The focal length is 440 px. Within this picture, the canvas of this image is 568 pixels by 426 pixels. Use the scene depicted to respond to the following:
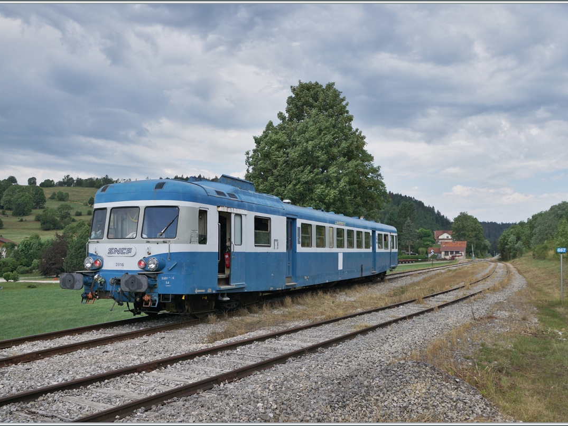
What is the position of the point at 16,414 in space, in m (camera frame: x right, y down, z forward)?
(-3.02, 2.27, 4.97)

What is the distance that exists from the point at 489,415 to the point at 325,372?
2.32 metres

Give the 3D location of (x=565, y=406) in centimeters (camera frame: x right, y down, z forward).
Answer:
(384, 263, 594)

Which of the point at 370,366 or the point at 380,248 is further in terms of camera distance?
the point at 380,248

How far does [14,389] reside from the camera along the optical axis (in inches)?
226

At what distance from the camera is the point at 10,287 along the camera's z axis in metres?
40.0

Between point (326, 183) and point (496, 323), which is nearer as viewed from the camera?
point (496, 323)

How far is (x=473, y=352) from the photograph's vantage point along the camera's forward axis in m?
8.37

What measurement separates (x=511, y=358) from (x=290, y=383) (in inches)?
179

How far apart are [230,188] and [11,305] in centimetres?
1146

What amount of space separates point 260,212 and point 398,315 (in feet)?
16.2

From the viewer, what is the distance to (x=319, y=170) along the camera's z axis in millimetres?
27373

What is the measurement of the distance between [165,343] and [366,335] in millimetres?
4259

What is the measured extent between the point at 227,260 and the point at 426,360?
587 centimetres

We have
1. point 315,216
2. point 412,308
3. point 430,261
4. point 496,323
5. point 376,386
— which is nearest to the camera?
point 376,386

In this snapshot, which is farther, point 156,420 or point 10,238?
point 10,238

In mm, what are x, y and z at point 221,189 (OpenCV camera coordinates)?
(-1685, -633, 11764)

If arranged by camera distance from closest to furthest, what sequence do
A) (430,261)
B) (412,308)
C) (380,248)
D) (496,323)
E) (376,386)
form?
(376,386), (496,323), (412,308), (380,248), (430,261)

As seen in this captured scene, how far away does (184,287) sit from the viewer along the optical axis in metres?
9.74

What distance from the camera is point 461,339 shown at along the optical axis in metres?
9.49

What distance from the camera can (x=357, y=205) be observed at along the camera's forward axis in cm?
3224

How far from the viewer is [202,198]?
34.4 feet

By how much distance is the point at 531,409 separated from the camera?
546 cm
